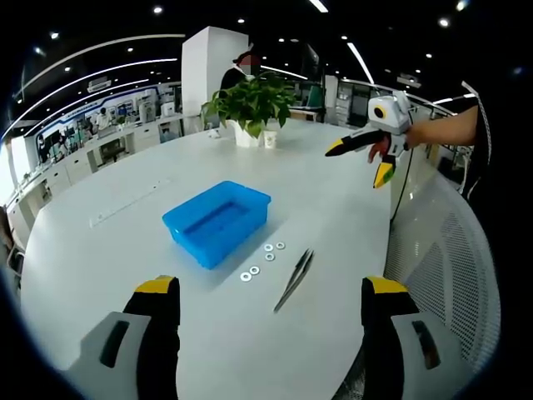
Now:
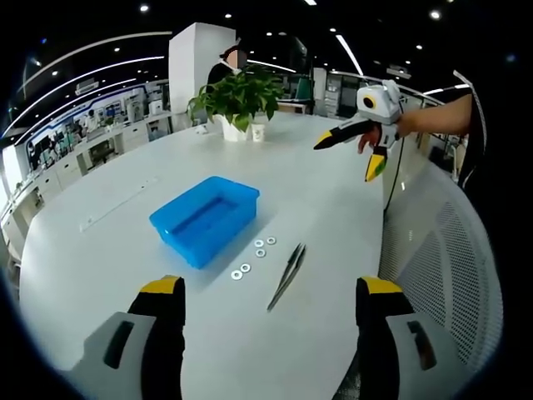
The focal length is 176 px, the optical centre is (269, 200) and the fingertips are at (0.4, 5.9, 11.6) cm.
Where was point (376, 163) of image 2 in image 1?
[384, 171]
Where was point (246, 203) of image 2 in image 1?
[257, 208]
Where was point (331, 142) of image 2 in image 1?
[342, 150]
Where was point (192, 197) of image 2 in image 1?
[205, 199]
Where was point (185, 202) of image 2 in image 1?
[198, 204]
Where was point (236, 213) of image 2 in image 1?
[247, 218]
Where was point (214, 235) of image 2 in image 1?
[225, 237]
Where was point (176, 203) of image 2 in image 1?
[189, 205]
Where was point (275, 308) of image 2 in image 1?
[282, 310]
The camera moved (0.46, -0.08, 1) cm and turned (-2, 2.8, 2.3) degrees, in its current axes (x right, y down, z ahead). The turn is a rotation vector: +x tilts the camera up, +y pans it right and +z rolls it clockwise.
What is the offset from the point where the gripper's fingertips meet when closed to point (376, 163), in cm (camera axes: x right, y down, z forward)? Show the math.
In image 1: (384, 171)
Lens distortion: too large to triangulate
Depth ~ 25.4 cm
Right of the camera ~ 17.9 cm
Down from the camera ~ -6.3 cm
Offset = (right, down, depth) - fingertips = (17.9, -6.3, 25.4) - (0.4, 5.9, 11.6) = (17.5, -12.2, 13.8) cm
Between the fingers? no
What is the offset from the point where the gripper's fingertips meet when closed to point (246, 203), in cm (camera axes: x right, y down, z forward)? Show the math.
In image 1: (257, 208)
Lens distortion: small
With the camera's turn undone = (257, 208) rotated by (2, -2.8, -2.3) degrees = (249, 203)
Shift in x = 249 - 246 = 3 px, too small to triangulate
Depth ~ 28.5 cm
Right of the camera ~ -3.9 cm
Down from the camera ~ 0.5 cm
Offset = (right, down, depth) - fingertips = (-3.9, 0.5, 28.5) - (0.4, 5.9, 11.6) = (-4.3, -5.4, 16.9) cm
Between the fingers? no
